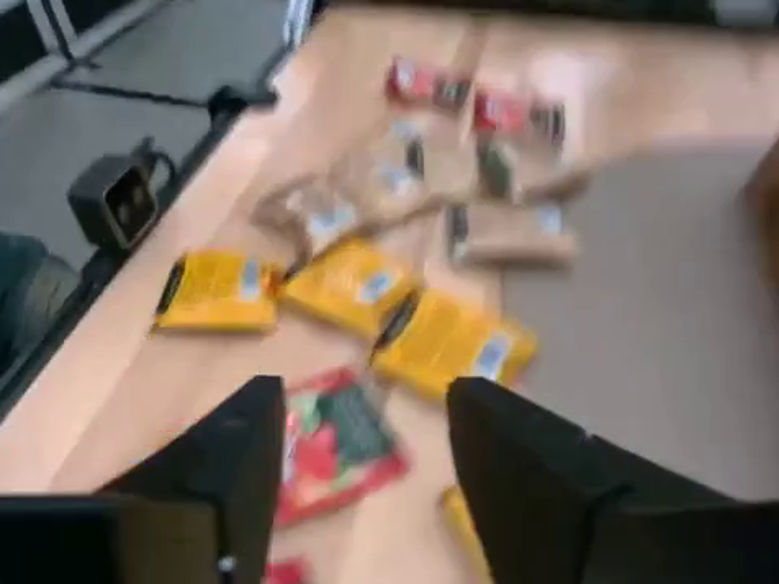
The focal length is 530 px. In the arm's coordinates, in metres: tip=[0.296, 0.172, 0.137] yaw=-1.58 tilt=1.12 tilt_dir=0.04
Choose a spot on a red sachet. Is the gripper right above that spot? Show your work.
Red sachet: pixel (337, 444)
Going straight down, the gripper lands at: (372, 582)
Offset right in the picture ≈ -0.013 m
Offset up in the picture ≈ 0.060 m
Picture right, in the arm's axes = (cos(yaw), sin(yaw)) = (cos(-1.58), sin(-1.58)) = (-0.009, -1.000)
Picture up, in the arm's axes = (-sin(yaw), cos(yaw)) = (1.000, -0.009)
Move = offset right × picture right + offset up × picture up = -0.013 × (-0.009, -1.000) + 0.060 × (1.000, -0.009) = (0.060, 0.012) m
New position = tip + move = (0.296, 0.172) + (0.060, 0.012) = (0.356, 0.184) m
Length of the move = √(0.060² + 0.012²) = 0.061 m
Lined up (within 0.02 m)? 0.061 ≥ 0.02, so no
